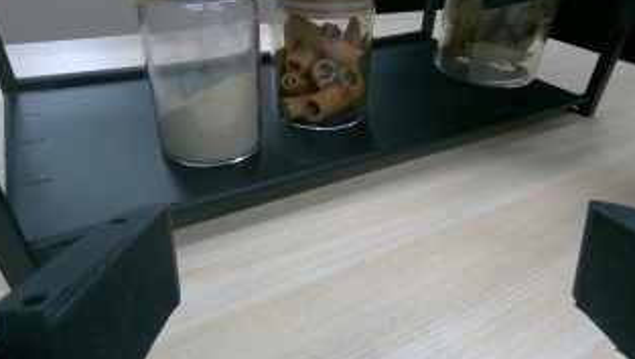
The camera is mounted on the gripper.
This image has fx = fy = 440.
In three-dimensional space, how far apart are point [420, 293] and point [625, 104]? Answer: They're about 0.344 m apart.
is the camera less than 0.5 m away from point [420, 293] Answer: yes
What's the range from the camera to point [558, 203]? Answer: Somewhere near 0.254 m.
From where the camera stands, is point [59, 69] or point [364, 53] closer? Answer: Point [364, 53] is nearer.
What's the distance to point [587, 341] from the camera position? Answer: I'd say 0.169 m.
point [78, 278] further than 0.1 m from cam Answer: no
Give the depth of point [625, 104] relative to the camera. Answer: About 0.399 m from the camera.
